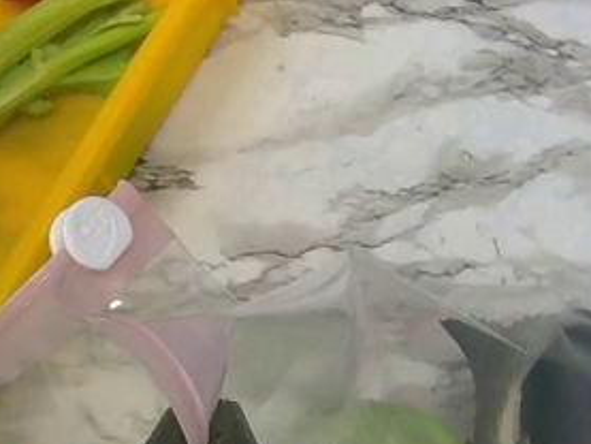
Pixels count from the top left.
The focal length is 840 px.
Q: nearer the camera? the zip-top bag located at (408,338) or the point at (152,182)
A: The zip-top bag located at (408,338).
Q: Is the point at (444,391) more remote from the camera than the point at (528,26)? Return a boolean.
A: False
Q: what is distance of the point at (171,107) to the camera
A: 47.9 centimeters.
